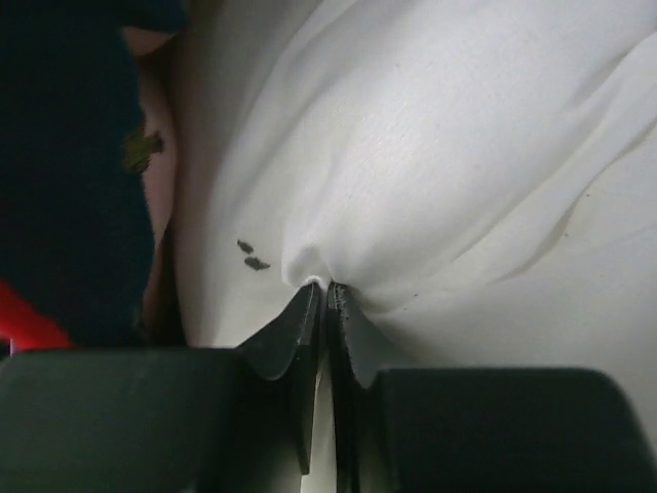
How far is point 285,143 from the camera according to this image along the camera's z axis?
0.149m

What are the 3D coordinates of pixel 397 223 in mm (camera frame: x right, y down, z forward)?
(22, -7, 128)

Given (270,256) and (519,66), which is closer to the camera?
(519,66)

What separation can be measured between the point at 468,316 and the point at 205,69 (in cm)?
13.8

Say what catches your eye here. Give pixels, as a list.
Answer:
- case [72, 175]

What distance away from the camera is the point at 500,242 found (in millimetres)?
125

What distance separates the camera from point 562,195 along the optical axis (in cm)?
11.9

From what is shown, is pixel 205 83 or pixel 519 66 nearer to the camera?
pixel 519 66

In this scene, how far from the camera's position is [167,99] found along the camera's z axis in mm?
171

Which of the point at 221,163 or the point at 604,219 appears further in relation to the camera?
the point at 221,163

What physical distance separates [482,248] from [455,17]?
0.235 feet

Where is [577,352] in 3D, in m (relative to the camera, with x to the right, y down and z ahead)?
(0.073, 0.031, 0.117)

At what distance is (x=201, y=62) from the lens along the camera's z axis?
16.2cm

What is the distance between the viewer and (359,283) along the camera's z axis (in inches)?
5.51

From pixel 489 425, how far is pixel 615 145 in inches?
4.48

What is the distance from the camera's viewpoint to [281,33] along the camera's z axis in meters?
0.148

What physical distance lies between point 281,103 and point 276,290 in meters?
0.071

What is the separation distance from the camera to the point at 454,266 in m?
0.131
